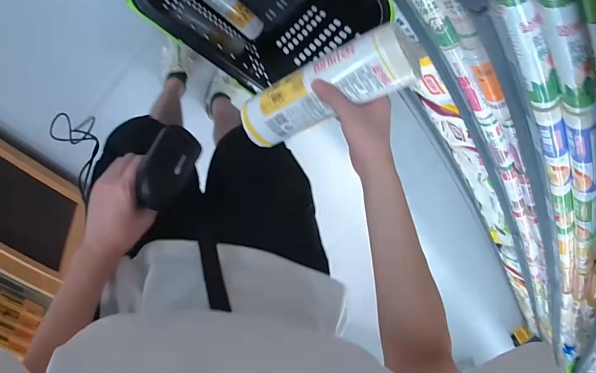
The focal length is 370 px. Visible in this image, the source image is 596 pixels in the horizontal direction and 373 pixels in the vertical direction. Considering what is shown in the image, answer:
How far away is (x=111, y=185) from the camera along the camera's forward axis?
39.2 cm

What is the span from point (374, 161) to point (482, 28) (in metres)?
0.32

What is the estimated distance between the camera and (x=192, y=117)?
1055 millimetres

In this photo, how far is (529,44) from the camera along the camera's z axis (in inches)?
17.56

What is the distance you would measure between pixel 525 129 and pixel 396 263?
0.46 meters

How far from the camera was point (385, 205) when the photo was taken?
41.6 centimetres

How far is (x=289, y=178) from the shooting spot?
0.69 m

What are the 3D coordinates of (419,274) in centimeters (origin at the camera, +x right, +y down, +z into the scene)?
(13.9, 9.7, 39.7)

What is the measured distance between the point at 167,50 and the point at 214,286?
84.4 centimetres

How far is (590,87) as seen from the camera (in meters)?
0.43

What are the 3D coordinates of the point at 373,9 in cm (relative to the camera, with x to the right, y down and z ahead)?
(18.0, -41.5, 78.6)

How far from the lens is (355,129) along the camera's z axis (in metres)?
0.42

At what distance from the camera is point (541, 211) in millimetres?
857

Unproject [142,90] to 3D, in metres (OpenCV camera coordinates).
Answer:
(-0.463, -0.299, 1.027)

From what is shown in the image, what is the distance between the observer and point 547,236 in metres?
0.92
